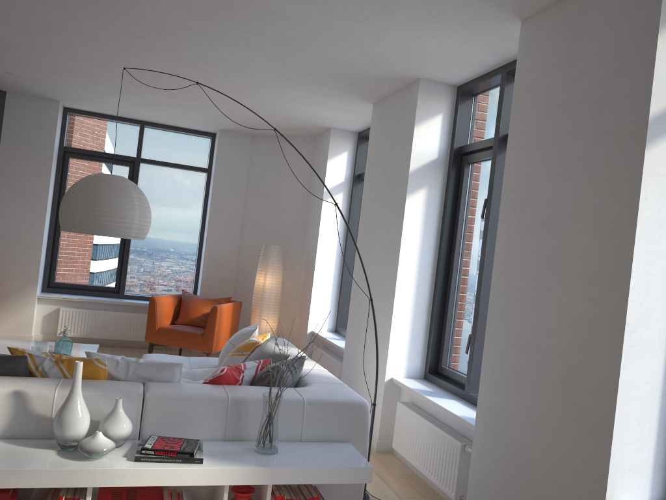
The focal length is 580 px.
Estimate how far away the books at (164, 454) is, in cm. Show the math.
Edge pixels: (136, 448), (203, 451)
True size ~ 31.2 cm
Apparent size = sqrt((203 - 136)**2 + (451 - 448)**2) = 67 px
Distance from the camera = focal length * true size / apparent size = 580 * 31.2 / 67 = 270.1 cm
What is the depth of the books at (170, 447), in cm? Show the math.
Edge pixels: (142, 445), (197, 449)
True size ~ 26.0 cm
Apparent size = sqrt((197 - 142)**2 + (449 - 445)**2) = 55 px
Distance from the camera = focal length * true size / apparent size = 580 * 26.0 / 55 = 274.2 cm
